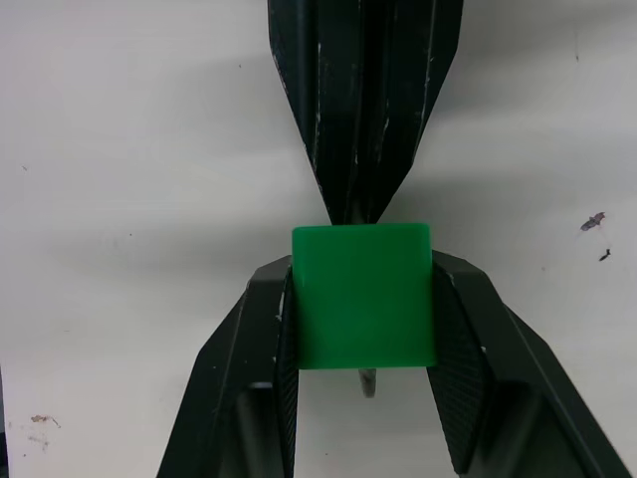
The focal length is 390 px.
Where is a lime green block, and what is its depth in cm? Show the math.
Pixel: (361, 276)
Endpoints: (361, 225), (366, 367)
Apparent span = √((366 - 361)² + (367 - 225)²) = 142 px
Physical span ≈ 2.8 cm
Depth = focal length · physical span / apparent span = 390 · 2.8 / 142 = 7.7 cm
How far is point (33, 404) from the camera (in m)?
0.105
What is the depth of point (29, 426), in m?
0.105
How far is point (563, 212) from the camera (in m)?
0.106
